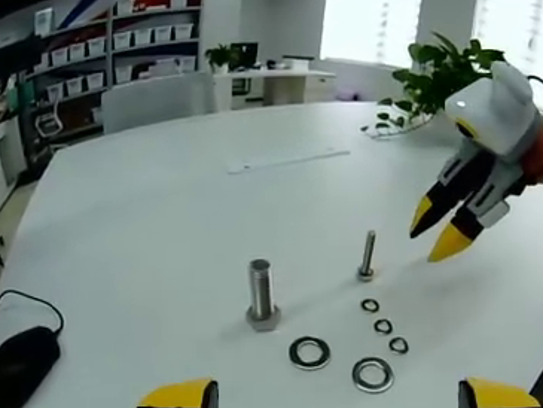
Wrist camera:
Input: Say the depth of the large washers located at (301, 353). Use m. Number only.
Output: 0.252
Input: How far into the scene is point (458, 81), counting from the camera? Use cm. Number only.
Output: 76.6
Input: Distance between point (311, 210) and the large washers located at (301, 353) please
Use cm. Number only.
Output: 25.9
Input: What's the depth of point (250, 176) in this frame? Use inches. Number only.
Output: 23.6
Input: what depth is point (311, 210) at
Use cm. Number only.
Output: 47.8
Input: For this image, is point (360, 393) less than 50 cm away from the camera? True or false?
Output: True.
